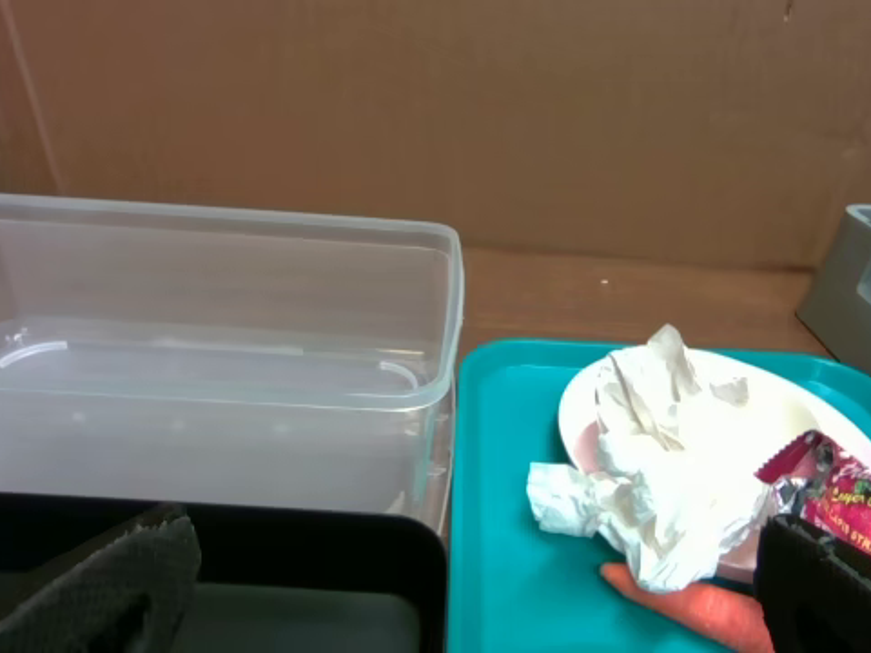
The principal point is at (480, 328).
Prompt: In the camera frame (x right, y down, z forward), what are the coordinates of the red snack wrapper if the origin is placed at the point where the gripper's fingertips meet? Use mm.
Response: [147, 36, 134]

